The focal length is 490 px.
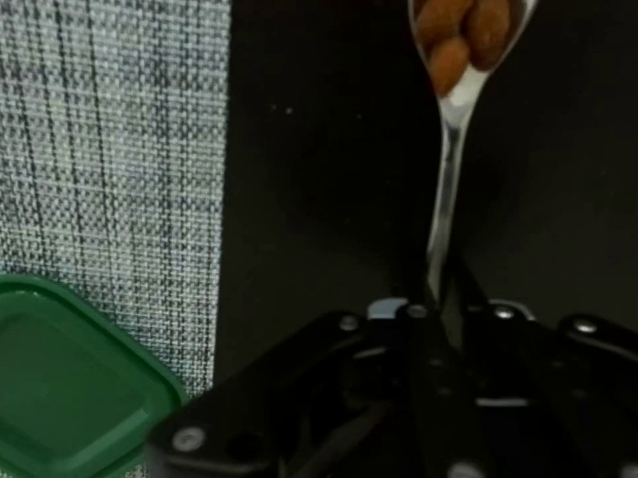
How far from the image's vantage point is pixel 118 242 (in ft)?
0.54

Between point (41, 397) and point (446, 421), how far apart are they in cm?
17.1

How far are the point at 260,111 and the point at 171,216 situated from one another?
0.05 m

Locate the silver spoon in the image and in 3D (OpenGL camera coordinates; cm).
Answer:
(450,166), at (4.0, 2.2, -14.8)

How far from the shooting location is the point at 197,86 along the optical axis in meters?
0.14

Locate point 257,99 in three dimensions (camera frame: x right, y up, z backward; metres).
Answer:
(-0.018, 0.041, -0.143)

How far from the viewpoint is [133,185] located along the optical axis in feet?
0.51

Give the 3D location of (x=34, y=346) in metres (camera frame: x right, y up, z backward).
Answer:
(-0.101, -0.038, -0.179)

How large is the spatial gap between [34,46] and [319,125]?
81mm

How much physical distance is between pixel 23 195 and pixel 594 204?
18.2cm

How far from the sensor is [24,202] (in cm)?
16.0

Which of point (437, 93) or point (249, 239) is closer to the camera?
point (437, 93)

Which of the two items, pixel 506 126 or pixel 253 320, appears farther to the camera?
pixel 253 320

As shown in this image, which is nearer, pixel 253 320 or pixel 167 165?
pixel 167 165

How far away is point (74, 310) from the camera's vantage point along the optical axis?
0.17 metres

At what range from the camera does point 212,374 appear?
189mm

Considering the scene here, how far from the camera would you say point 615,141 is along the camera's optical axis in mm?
145

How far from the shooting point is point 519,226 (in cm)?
15.8
